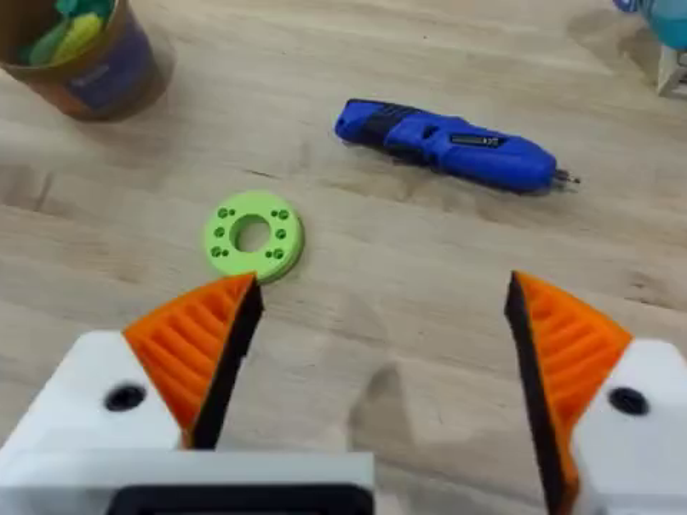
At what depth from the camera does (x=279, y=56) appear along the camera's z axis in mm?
568

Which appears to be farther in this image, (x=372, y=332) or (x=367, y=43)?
(x=367, y=43)

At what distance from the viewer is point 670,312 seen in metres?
0.435

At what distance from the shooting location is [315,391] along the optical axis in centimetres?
45.3

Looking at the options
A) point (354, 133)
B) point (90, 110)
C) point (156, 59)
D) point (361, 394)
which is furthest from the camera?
point (156, 59)

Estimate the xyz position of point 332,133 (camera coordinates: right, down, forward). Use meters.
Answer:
(-0.011, -0.126, 0.530)

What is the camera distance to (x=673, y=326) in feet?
1.416

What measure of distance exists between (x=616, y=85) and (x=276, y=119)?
0.343 metres

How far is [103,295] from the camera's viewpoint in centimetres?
50.4

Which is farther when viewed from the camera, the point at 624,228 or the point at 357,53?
the point at 357,53

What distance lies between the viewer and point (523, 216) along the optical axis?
47.8cm

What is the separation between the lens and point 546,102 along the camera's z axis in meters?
0.512

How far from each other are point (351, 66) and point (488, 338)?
0.315 metres

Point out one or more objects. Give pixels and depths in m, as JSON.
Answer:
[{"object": "screwdriver", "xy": [447, 140], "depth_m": 0.462}, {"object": "bucket", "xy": [88, 56], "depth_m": 0.476}]

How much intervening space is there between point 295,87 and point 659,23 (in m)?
0.343

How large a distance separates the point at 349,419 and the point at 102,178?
0.348 meters

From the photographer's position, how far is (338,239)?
493 mm

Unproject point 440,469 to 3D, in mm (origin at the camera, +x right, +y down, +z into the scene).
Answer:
(78, 172, 422)
